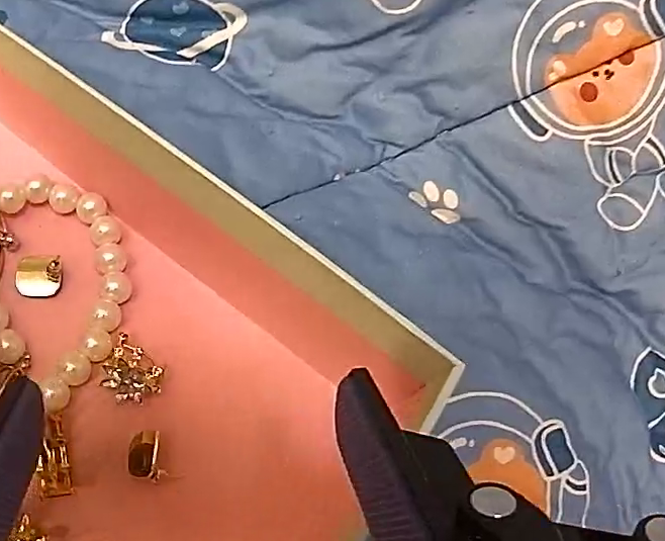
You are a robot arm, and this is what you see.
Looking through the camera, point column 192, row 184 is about 15.4 centimetres away.
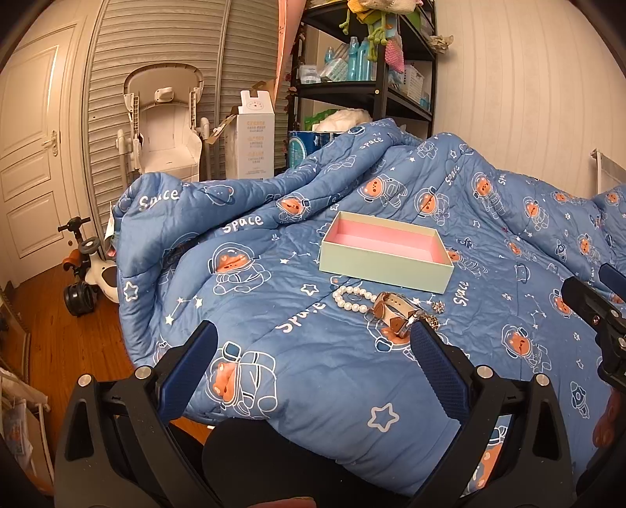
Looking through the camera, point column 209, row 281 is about 29.9 centimetres away.
